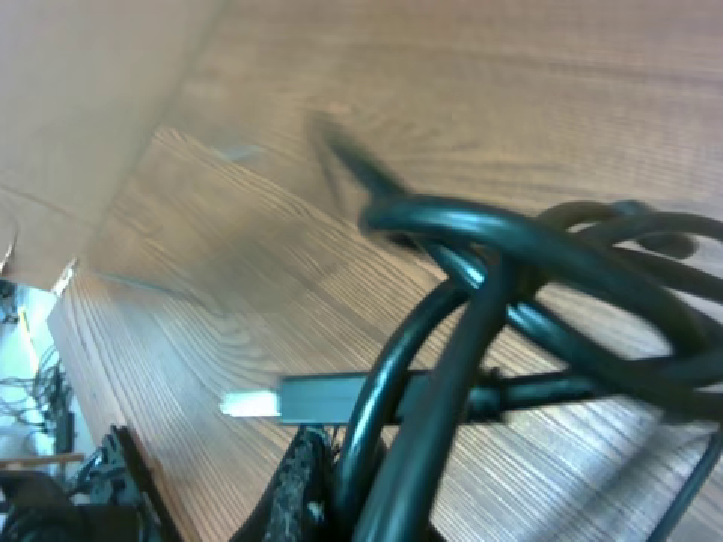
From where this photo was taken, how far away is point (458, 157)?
17.9 inches

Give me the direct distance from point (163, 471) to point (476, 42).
22.7 inches

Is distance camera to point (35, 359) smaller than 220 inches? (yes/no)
Yes

